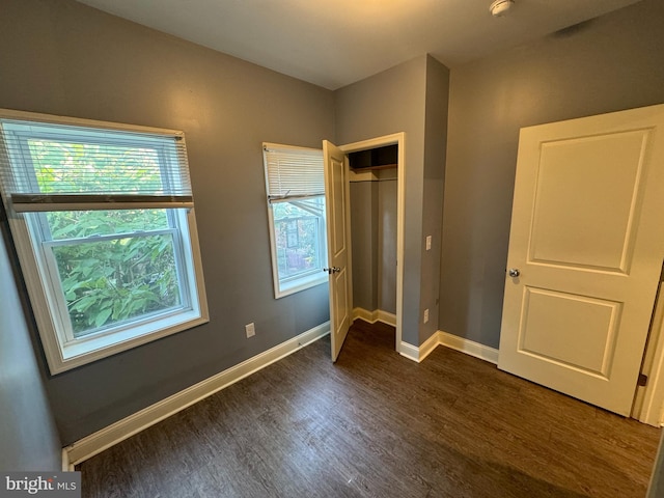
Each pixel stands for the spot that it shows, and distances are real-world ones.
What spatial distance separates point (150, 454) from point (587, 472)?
247cm

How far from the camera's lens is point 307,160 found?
2.50 metres

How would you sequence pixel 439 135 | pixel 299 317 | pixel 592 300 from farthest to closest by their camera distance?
1. pixel 299 317
2. pixel 439 135
3. pixel 592 300

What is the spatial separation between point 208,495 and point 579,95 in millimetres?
3231

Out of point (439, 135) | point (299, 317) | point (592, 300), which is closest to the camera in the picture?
point (592, 300)

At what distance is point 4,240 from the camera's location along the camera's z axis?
48.3 inches

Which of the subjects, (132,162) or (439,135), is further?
(439,135)

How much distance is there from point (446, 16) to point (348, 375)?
2.61 m

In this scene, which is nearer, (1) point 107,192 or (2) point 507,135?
(1) point 107,192

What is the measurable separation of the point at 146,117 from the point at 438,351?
9.73ft

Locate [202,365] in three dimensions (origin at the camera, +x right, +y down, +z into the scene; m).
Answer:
(-0.99, 0.89, 2.01)

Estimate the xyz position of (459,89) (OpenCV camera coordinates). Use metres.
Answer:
(1.06, -1.33, 2.20)

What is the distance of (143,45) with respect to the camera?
5.11ft

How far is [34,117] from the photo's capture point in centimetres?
128

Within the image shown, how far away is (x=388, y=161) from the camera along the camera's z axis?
288 centimetres

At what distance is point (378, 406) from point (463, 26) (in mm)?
2602

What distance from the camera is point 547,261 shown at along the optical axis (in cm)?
192

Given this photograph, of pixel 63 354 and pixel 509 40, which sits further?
pixel 509 40

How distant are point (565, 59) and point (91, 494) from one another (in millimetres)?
3781

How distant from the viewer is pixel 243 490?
4.54ft

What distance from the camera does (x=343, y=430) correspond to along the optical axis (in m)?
1.72

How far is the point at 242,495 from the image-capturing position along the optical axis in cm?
136

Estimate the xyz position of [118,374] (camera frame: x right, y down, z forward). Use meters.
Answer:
(-1.33, 0.78, 1.64)
